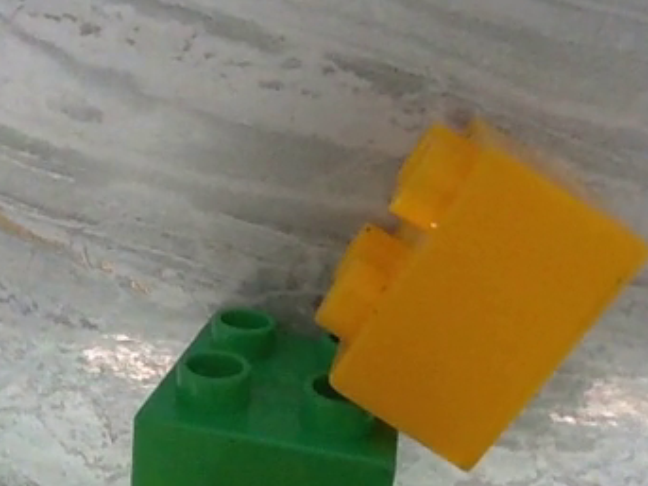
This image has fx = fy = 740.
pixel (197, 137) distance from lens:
108 millimetres.
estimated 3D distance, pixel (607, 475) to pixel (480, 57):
66 millimetres.
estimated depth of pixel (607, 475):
114 millimetres.
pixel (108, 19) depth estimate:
105 millimetres.
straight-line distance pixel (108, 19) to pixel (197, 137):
21 millimetres.
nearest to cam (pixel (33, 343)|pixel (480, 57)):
Pixel (480, 57).
